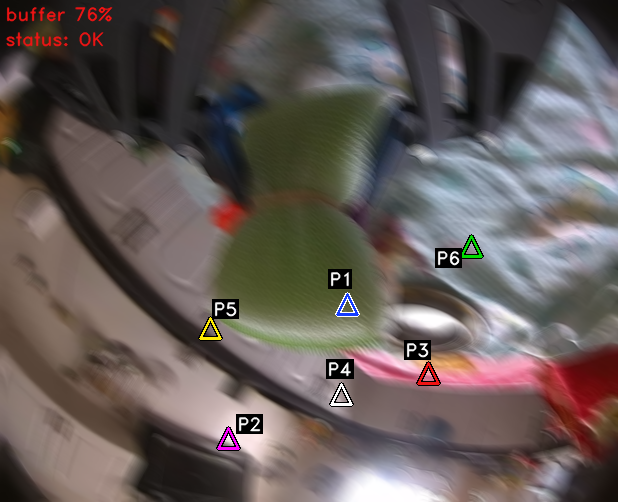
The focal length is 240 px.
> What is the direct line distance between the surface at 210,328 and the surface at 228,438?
1131 millimetres
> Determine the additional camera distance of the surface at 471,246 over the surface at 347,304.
119 millimetres
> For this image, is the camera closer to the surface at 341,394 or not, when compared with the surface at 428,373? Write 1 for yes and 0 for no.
0
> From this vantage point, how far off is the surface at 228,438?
1250 millimetres
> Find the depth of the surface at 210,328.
823 millimetres
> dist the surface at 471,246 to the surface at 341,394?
1391 millimetres
